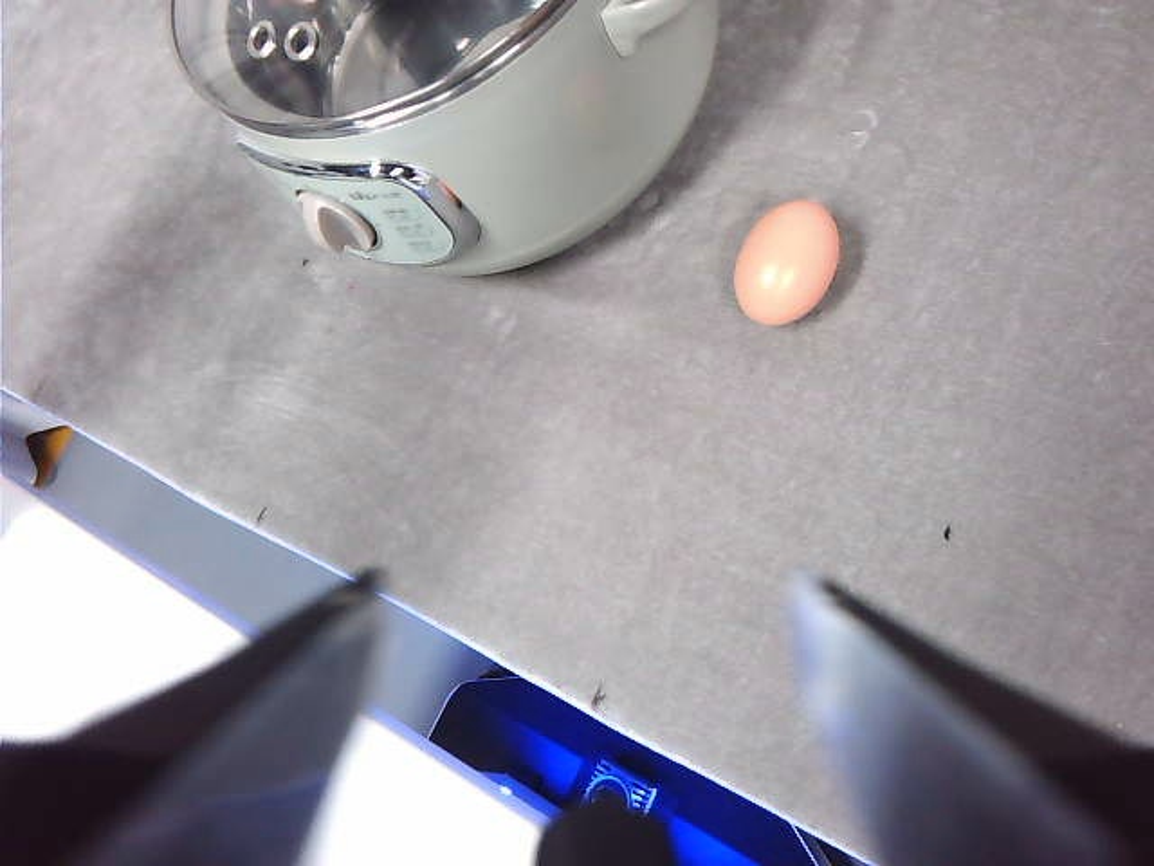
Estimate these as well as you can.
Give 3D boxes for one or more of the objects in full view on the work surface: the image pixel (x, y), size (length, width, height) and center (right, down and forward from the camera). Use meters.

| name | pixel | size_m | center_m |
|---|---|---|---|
| brown egg | [787, 262] | [0.052, 0.043, 0.034] | [0.097, -0.074, 0.372] |

